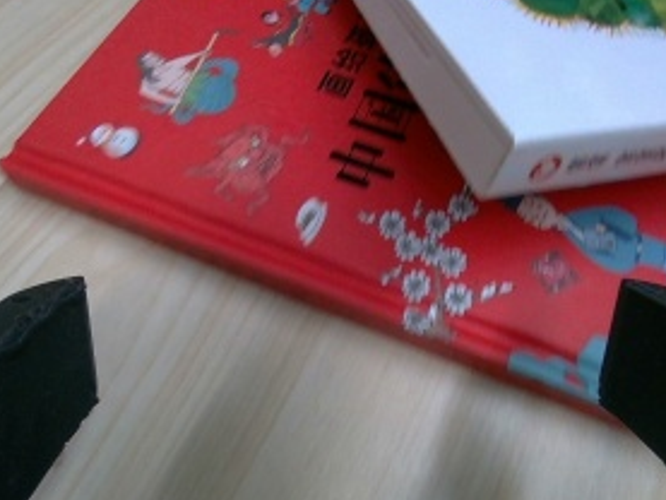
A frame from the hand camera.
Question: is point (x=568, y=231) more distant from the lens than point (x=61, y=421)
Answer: Yes.

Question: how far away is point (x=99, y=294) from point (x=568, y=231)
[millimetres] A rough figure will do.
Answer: 121

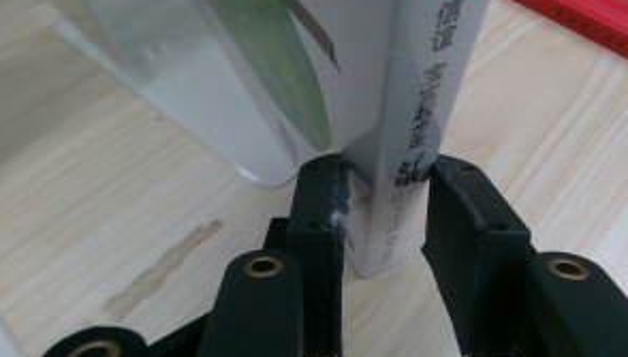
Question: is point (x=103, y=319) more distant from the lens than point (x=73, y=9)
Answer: No.

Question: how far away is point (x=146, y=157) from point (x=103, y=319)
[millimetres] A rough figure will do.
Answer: 59

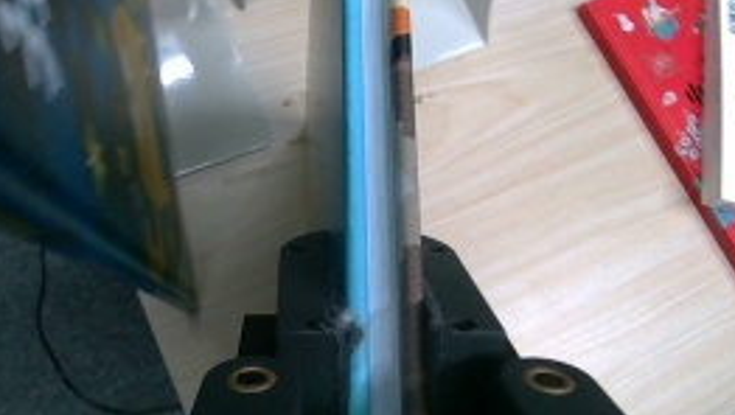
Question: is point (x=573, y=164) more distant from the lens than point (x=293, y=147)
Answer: Yes.

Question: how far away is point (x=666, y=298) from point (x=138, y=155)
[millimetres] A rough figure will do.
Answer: 340

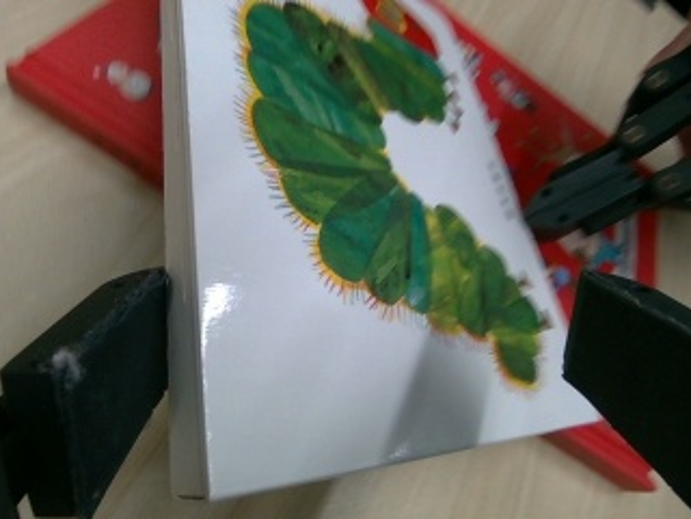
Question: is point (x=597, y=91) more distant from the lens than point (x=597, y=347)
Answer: Yes.

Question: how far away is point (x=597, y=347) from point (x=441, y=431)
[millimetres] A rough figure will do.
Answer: 34

